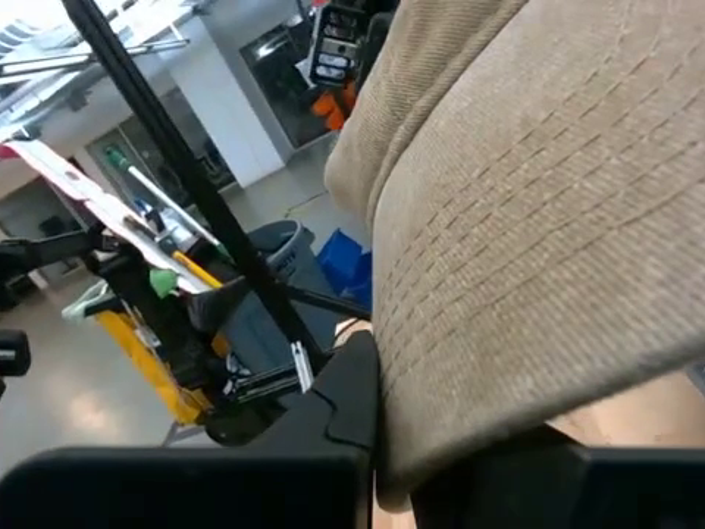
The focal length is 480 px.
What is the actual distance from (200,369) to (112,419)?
8.422ft

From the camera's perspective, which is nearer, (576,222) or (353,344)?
(576,222)

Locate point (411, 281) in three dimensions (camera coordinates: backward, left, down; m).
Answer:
(-0.090, -0.011, 0.003)

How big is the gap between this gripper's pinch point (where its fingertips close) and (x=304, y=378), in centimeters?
80.4

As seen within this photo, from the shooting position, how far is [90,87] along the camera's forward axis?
4.728 meters

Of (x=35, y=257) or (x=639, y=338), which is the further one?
(x=35, y=257)

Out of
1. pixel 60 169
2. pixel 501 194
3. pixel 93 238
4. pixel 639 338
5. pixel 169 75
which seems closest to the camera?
pixel 639 338

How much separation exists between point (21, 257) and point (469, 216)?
680 millimetres

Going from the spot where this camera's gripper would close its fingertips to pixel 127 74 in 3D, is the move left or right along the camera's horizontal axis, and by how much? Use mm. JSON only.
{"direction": "left", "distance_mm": 338}

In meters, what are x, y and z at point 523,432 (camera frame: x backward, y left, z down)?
(-0.061, -0.022, 0.022)

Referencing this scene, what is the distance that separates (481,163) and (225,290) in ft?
5.727

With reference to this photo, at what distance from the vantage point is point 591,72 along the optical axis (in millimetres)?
77

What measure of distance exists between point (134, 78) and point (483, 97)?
72.8 cm

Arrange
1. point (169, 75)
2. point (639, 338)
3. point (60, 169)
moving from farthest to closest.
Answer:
point (169, 75) → point (60, 169) → point (639, 338)

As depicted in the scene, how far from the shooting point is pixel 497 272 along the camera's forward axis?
0.247 feet

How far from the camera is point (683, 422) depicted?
0.554 metres

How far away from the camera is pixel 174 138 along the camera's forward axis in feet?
2.403

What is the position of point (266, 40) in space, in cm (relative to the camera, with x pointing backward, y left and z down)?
(-518.8, 95.4, -248.5)

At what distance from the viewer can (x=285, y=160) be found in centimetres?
574.7

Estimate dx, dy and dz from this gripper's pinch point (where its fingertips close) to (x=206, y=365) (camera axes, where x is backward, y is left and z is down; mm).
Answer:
(-842, 305, 187)

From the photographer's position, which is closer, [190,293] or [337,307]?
[337,307]

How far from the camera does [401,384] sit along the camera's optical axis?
80 mm

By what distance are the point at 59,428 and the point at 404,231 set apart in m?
3.942

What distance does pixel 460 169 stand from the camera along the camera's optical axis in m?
0.091

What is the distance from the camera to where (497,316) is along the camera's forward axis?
0.233 feet

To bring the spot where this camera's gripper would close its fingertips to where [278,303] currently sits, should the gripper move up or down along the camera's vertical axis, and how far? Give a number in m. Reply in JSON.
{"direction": "down", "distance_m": 0.053}

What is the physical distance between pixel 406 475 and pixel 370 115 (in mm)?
91
